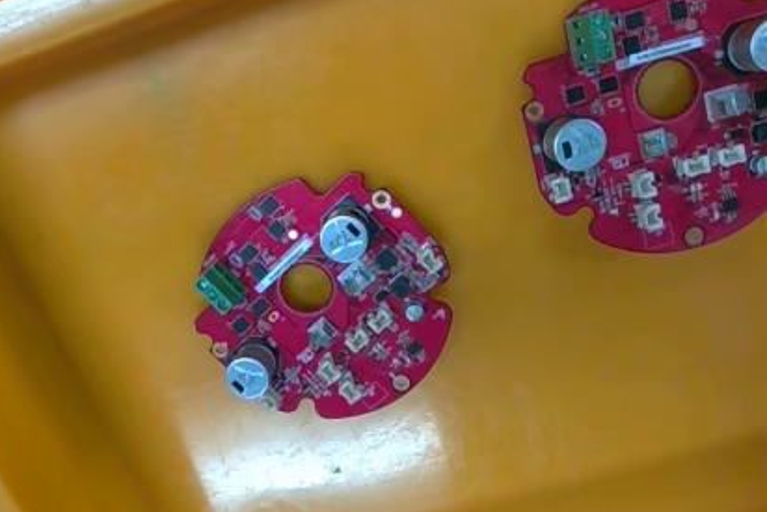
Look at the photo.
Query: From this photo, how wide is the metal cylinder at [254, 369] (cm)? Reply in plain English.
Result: A gripper closing on the metal cylinder at [254, 369] needs an opening of about 1.6 centimeters.
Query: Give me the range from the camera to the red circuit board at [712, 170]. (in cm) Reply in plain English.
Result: Relative to the camera, the red circuit board at [712, 170] sits at a depth of 23.8 centimeters.
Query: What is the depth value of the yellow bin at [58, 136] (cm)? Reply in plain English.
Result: The distance between the lens and the yellow bin at [58, 136] is 25.6 centimeters.
